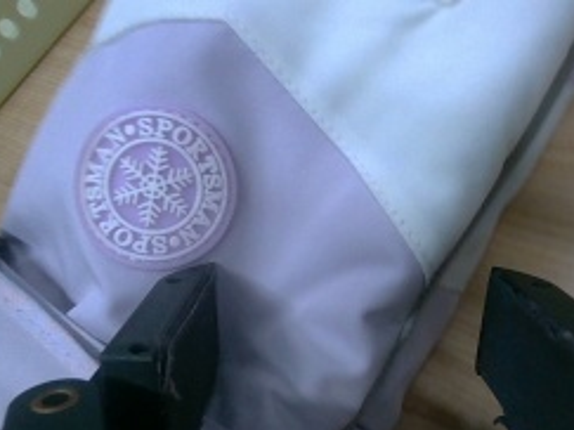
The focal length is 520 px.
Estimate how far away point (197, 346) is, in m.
0.086
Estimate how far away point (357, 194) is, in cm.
9.7
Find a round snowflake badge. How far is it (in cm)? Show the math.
Position in the image: (154, 183)
Edge pixels: (157, 109), (157, 268)
Apparent size = 268 - 109 = 159 px
Real size ~ 3.1 cm
Distance from the camera = focal length * real size / apparent size = 520 * 3.1 / 159 = 10.1 cm
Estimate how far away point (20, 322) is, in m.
0.097
